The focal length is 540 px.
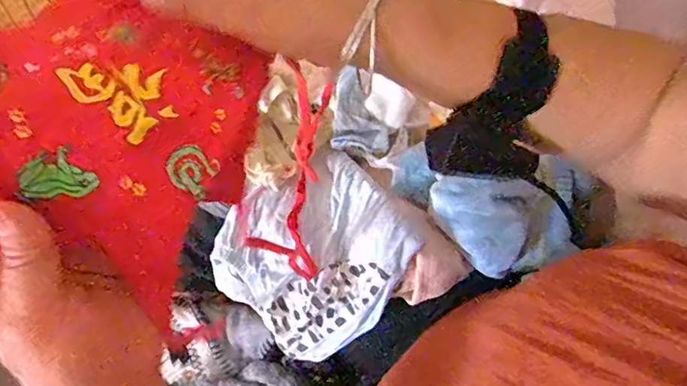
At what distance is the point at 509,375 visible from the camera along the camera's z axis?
27.0 cm

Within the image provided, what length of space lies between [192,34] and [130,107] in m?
0.06

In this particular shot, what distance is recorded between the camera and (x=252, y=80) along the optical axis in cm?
30.3

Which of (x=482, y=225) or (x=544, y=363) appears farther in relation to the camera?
(x=482, y=225)

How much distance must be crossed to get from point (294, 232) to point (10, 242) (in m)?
0.27

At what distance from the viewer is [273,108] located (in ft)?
1.67

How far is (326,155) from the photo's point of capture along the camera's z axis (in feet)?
1.67

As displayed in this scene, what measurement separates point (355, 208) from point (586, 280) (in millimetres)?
229

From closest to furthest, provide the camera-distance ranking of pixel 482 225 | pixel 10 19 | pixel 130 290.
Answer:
pixel 130 290, pixel 482 225, pixel 10 19

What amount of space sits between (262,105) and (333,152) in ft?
0.26

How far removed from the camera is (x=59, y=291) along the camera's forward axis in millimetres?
239

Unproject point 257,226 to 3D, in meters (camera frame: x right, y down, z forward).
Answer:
(-0.078, 0.030, 0.489)

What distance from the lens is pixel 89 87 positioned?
0.25 metres

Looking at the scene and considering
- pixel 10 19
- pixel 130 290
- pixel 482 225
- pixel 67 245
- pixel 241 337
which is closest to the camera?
pixel 67 245

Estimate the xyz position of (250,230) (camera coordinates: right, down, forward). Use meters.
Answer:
(-0.083, 0.034, 0.483)

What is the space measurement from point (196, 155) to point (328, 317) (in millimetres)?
239

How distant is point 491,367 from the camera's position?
28.4 centimetres

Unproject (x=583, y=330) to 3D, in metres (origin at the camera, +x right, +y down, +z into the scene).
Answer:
(0.116, 0.066, 0.260)

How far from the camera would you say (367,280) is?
454 mm

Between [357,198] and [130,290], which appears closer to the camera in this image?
[130,290]

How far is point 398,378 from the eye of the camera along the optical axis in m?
0.38

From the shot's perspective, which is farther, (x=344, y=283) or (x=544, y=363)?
(x=344, y=283)
